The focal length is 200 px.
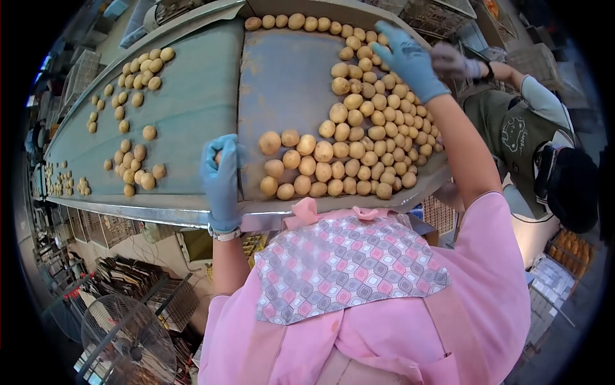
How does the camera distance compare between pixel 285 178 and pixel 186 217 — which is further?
pixel 285 178

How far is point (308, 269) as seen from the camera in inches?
9.67

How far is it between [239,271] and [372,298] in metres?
0.25

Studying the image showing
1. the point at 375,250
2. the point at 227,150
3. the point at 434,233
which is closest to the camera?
the point at 375,250

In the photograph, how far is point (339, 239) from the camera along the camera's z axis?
0.28 metres

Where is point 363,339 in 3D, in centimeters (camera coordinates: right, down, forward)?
(4.8, 13.7, 14.7)

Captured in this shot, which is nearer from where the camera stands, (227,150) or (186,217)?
(227,150)

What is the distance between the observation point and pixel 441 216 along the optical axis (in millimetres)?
1159

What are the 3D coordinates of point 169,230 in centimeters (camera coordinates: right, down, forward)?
(-94.4, 22.2, 102.1)

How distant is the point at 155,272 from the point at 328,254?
7.238 feet

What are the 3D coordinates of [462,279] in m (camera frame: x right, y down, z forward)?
(0.172, 0.096, 0.163)

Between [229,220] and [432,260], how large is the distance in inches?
12.41

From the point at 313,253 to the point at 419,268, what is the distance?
14.5 centimetres

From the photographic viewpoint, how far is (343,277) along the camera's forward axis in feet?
0.72

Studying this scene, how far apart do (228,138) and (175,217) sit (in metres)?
0.26

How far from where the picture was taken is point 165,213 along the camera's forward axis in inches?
15.27

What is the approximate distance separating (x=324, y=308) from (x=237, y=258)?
0.21 metres

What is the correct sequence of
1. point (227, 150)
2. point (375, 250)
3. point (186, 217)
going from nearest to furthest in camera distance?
point (375, 250)
point (227, 150)
point (186, 217)

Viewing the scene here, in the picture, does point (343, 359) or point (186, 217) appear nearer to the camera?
point (343, 359)

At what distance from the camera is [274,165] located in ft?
1.41

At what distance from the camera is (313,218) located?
33.1 cm

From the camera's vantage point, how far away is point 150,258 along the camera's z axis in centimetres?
156.4

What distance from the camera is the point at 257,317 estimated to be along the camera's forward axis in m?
0.19
